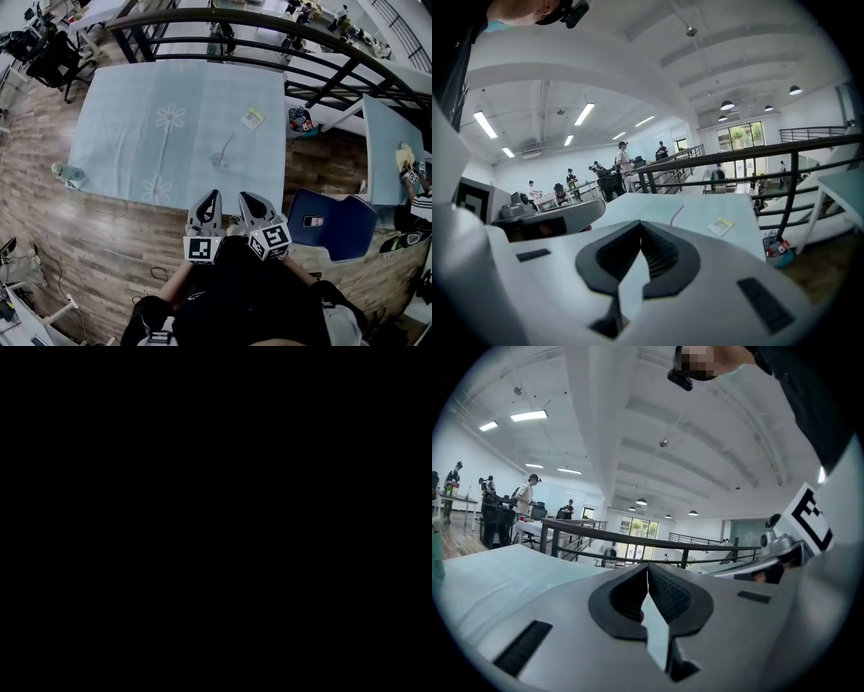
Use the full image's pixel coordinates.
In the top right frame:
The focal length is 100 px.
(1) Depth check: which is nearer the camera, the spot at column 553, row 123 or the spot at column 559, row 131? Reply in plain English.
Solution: Between the spot at column 553, row 123 and the spot at column 559, row 131, the one more in the foreground is the spot at column 553, row 123.
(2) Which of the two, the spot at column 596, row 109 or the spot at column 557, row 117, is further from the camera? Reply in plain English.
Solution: Of the spot at column 596, row 109 and the spot at column 557, row 117, the more remote from the camera is the spot at column 596, row 109.
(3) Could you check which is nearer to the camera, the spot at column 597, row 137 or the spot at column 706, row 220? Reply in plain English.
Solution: Out of the spot at column 597, row 137 and the spot at column 706, row 220, closest to the camera is the spot at column 706, row 220.
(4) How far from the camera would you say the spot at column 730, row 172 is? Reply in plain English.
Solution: Along the camera's viewing axis, the spot at column 730, row 172 is 5.84 m out.
